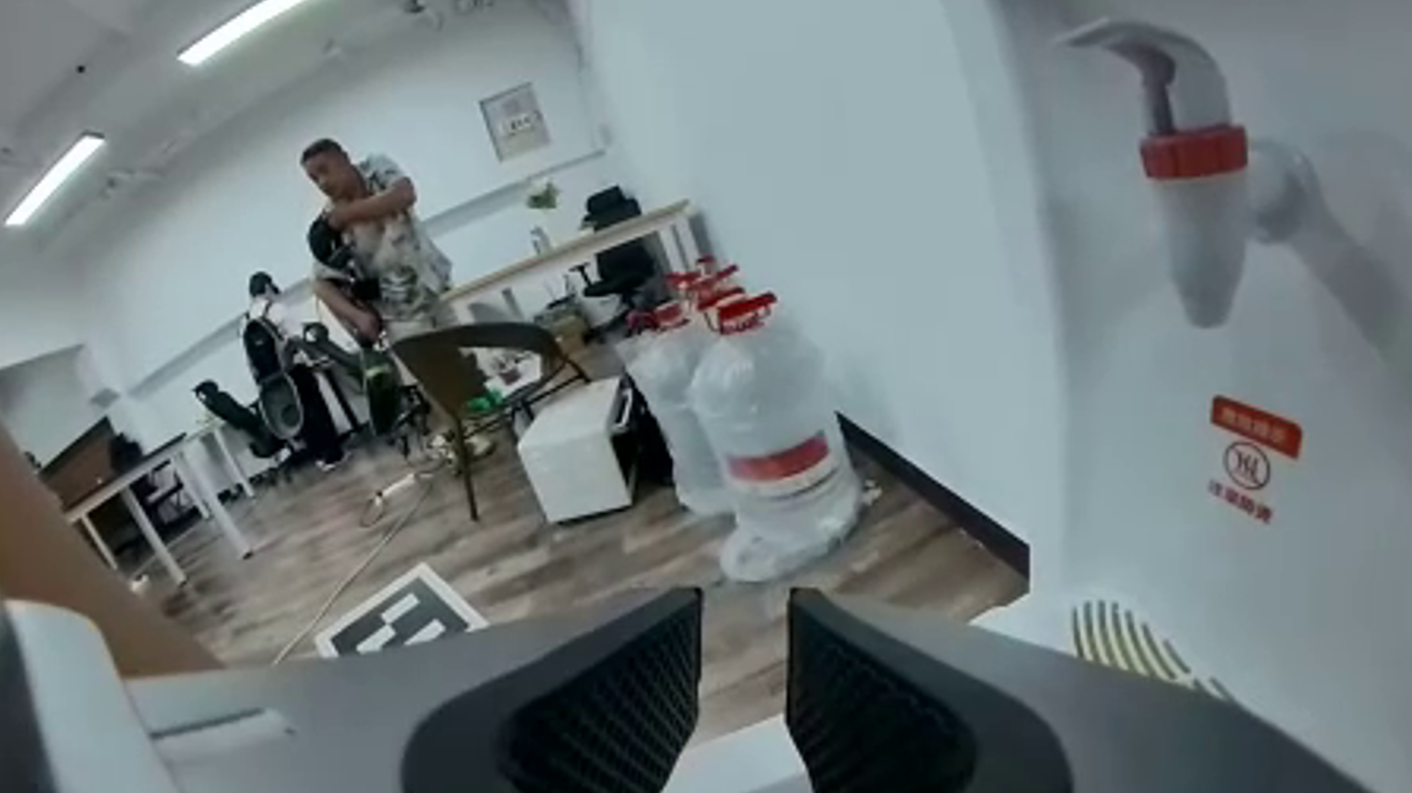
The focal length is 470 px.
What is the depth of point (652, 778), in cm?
8.3
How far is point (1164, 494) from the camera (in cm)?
15.2
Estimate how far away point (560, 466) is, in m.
1.17
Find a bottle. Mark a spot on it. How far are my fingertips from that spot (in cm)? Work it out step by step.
Where the fingertips would meet: at (719, 585), depth ≈ 10.7 cm
Bottle: at (756, 393), depth ≈ 81.5 cm
Forward = object depth - fingertip depth = 81.5 - 10.7 = 70.8 cm
Right of the fingertips ≈ 2.0 cm
Down from the fingertips ≈ 0.3 cm
Total distance = sqrt(forward^2 + right^2 + down^2) = sqrt(70.8^2 + 2.0^2 + 0.3^2) = 70.8 cm
